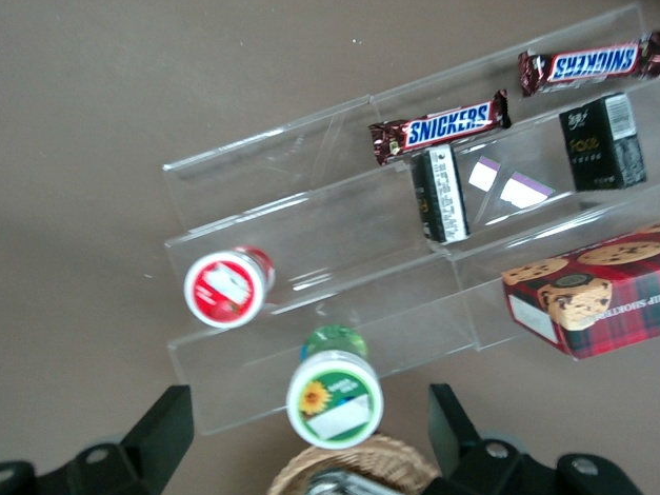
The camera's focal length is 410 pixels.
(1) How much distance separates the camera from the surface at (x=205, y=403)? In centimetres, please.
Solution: 31.9 cm.
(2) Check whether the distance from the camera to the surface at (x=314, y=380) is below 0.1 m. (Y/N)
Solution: N.
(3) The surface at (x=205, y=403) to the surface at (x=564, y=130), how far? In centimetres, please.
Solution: 37.9 cm.
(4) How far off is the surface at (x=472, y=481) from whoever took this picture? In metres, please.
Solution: 0.083 m.
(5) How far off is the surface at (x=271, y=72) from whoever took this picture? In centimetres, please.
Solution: 44.5 cm.
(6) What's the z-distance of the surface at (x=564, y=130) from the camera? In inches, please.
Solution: 13.7 in.
